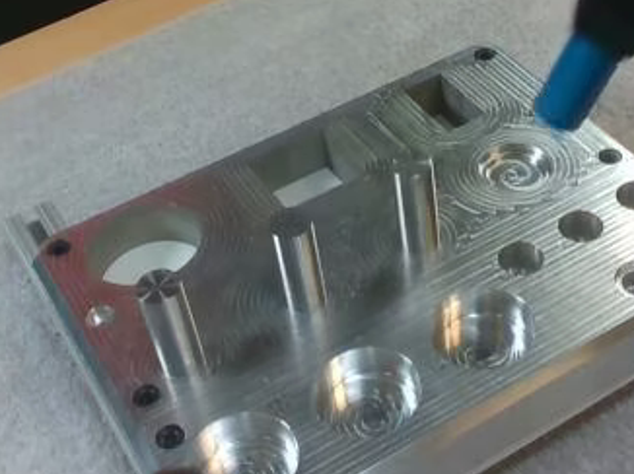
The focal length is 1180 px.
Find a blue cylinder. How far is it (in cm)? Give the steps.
Location: (576, 80)
Endpoints: (551, 71), (596, 98)
Size in the image = sqrt((596 - 551)**2 + (98 - 71)**2) = 52 px
Real size ~ 1.4 cm
Depth = focal length * real size / size in the image = 1180 * 1.4 / 52 = 31.8 cm
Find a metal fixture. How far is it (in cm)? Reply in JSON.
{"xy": [325, 278], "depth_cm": 48.0}
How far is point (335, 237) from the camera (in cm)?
49.6
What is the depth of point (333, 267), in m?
0.48
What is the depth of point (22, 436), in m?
0.51
